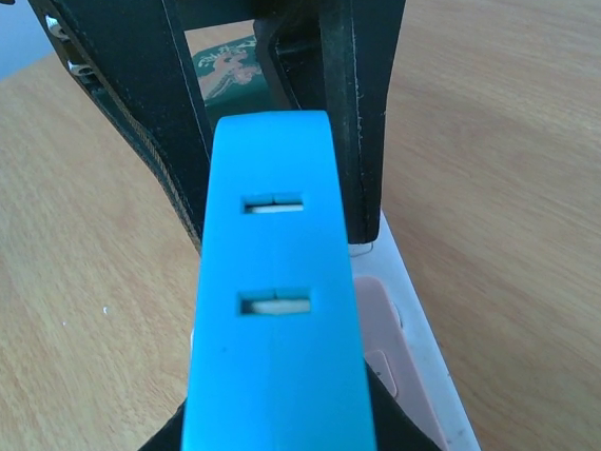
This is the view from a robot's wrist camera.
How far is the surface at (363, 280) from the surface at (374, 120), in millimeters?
108 millimeters
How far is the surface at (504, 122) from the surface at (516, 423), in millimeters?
189 millimeters
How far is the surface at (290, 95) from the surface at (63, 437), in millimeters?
197 millimeters
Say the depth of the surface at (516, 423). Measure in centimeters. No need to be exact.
17 centimeters
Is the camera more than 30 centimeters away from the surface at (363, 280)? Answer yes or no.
No
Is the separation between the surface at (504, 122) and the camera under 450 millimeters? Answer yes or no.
Yes
